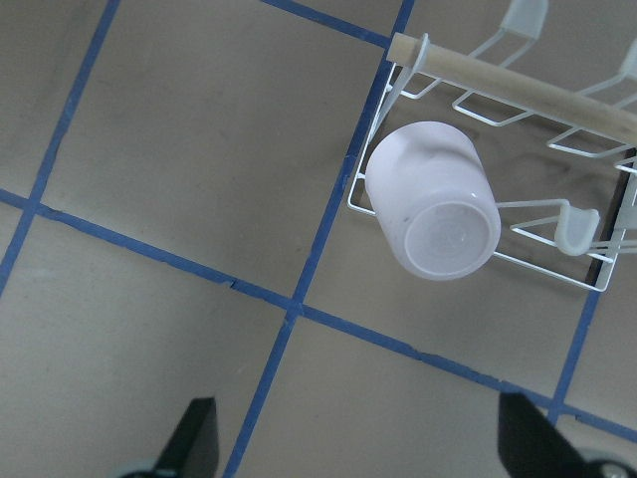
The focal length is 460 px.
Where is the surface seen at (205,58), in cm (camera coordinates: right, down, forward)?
(-9.8, -15.3, 39.3)

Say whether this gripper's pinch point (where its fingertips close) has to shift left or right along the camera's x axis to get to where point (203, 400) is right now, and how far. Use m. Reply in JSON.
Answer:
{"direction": "left", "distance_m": 0.048}

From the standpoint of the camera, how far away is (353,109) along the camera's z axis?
0.394 meters

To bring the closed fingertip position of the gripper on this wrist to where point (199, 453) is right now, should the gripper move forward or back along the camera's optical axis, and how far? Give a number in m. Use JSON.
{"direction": "back", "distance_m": 0.035}

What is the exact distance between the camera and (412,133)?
0.921ft

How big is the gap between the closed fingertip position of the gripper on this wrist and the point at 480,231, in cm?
12.1

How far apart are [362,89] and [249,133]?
104 mm

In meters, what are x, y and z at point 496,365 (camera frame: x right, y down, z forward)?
(0.149, 0.108, 0.393)

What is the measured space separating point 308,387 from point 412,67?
0.271m

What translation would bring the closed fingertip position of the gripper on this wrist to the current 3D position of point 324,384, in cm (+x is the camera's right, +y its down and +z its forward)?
(-0.8, 6.5, 23.1)

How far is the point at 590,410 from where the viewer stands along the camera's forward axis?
1.289 feet

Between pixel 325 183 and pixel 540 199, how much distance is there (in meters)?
0.183

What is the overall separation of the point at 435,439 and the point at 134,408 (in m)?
0.255

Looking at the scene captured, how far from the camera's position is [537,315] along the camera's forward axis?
393 mm

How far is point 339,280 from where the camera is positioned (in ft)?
1.287

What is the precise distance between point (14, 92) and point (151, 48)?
123mm

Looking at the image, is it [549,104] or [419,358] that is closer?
[549,104]

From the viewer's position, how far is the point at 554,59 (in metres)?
0.395

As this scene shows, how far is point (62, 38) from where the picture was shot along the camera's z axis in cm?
39.3

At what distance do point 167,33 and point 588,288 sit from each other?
1.368 ft

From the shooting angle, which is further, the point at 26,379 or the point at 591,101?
the point at 26,379

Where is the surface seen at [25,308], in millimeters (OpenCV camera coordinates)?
(-249, 58, 389)

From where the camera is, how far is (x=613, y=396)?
1.289 feet

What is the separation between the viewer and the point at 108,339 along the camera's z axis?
15.32 inches
